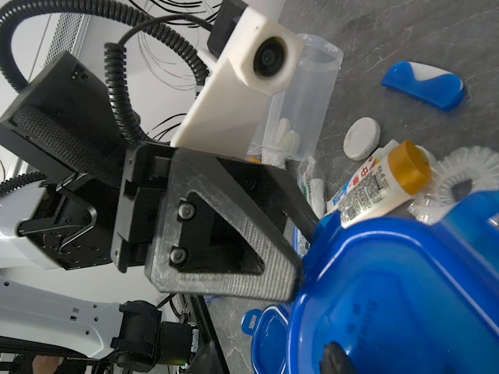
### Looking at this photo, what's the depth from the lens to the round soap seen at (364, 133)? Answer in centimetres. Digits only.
32.8

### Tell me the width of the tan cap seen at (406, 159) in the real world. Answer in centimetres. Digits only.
3.0

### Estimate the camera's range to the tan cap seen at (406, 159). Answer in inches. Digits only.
9.4

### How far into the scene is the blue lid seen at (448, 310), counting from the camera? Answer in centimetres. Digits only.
7.4

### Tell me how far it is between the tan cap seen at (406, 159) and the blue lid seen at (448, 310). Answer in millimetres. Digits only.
184

